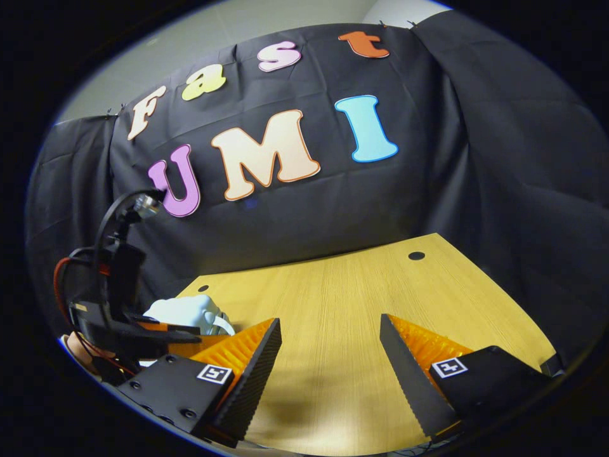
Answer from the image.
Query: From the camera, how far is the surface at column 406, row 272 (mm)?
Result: It's 526mm away.
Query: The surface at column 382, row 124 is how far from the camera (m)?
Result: Somewhere near 0.599m.
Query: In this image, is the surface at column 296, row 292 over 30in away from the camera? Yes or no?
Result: No.
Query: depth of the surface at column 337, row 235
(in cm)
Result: Estimated at 74.8cm.
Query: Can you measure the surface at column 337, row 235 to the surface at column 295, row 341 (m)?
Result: Close to 0.465m.
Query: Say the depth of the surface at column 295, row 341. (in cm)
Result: 39.7cm, roughly.
